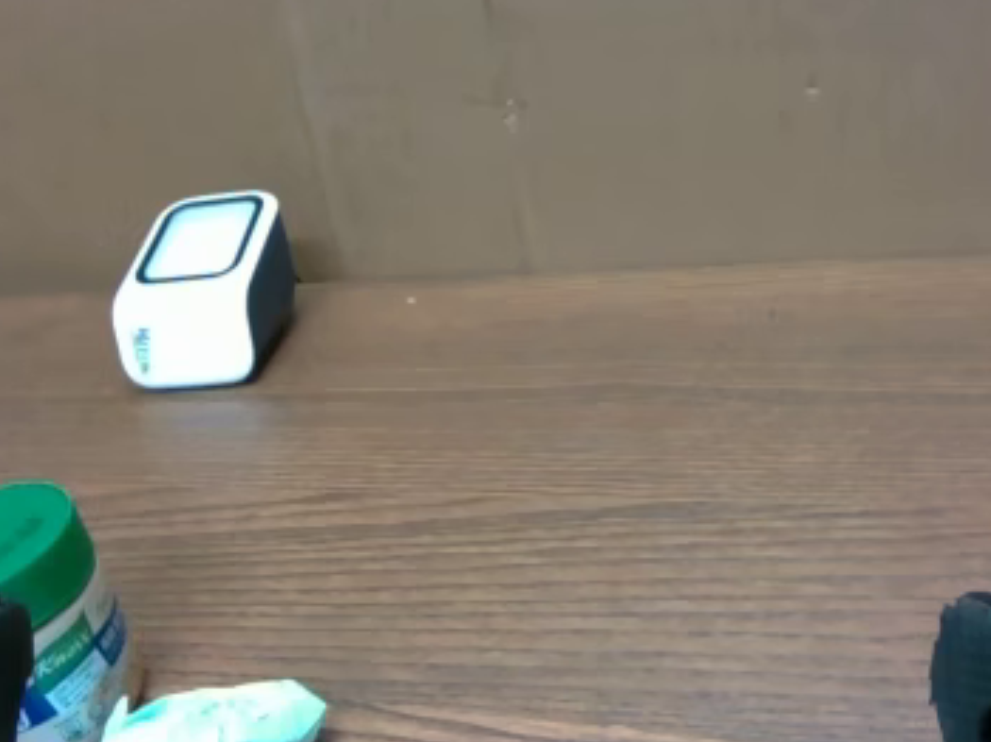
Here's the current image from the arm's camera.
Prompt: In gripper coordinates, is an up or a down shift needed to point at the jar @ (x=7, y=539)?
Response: Down.

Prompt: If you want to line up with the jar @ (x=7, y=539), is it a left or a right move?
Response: Left.

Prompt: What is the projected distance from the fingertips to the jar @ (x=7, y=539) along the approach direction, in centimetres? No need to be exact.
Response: About 18 centimetres.

